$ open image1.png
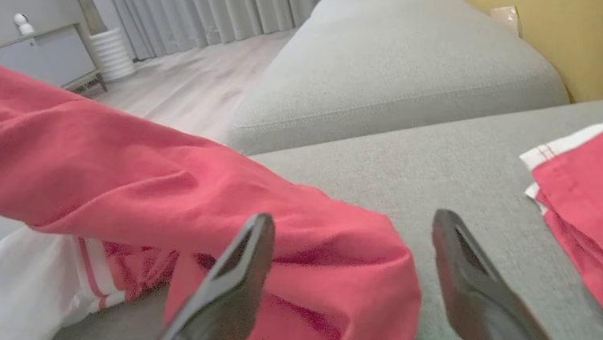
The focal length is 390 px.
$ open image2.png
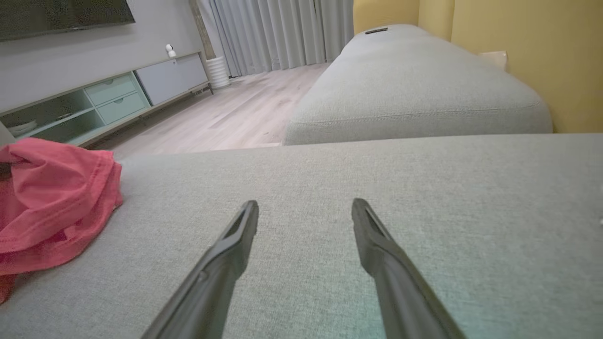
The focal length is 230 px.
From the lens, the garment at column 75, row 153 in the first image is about 21 cm away.
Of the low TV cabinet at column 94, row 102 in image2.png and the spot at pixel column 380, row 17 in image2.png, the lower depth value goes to the low TV cabinet at column 94, row 102 in image2.png.
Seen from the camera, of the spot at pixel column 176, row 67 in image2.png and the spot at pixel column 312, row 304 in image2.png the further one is the spot at pixel column 176, row 67 in image2.png.
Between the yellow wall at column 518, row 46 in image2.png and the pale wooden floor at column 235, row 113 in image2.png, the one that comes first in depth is the yellow wall.
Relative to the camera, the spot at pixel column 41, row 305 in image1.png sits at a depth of 24 cm.
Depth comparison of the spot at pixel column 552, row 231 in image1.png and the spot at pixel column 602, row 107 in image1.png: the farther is the spot at pixel column 602, row 107 in image1.png.
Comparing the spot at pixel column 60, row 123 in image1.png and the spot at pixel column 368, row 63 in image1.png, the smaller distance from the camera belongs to the spot at pixel column 60, row 123 in image1.png.
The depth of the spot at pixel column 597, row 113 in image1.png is 34 cm.
